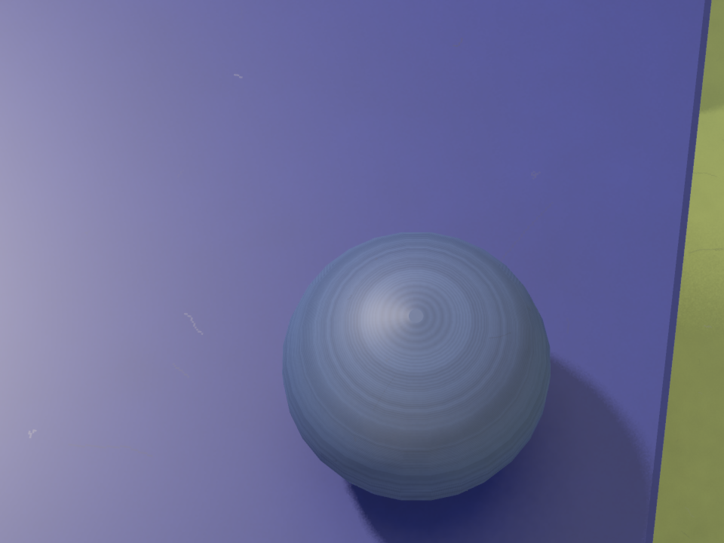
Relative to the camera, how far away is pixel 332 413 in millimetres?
576

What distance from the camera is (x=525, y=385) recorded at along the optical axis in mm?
580

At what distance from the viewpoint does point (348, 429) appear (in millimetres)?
575

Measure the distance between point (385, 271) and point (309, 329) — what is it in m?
0.023

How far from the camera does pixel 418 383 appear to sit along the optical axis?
0.567 metres

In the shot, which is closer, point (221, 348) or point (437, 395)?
point (437, 395)

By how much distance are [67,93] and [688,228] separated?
0.850m

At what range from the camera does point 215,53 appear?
674 mm

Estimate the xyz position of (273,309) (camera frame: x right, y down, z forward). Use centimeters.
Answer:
(-2.4, 1.0, 64.3)

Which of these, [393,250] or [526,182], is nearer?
[393,250]

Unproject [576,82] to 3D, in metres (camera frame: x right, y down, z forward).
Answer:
(0.059, -0.052, 0.668)

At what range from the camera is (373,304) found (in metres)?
0.573

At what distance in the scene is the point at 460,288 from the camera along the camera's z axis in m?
0.575

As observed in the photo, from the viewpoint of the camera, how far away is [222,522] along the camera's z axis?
2.036ft

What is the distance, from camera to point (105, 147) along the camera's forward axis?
0.663m

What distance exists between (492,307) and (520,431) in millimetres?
32

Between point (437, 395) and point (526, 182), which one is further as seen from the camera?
point (526, 182)

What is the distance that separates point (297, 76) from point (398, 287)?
116mm

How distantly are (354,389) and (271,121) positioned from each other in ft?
0.389

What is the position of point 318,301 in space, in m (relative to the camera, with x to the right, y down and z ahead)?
(-0.010, 0.007, 0.584)

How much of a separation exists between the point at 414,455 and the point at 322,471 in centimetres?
5.7
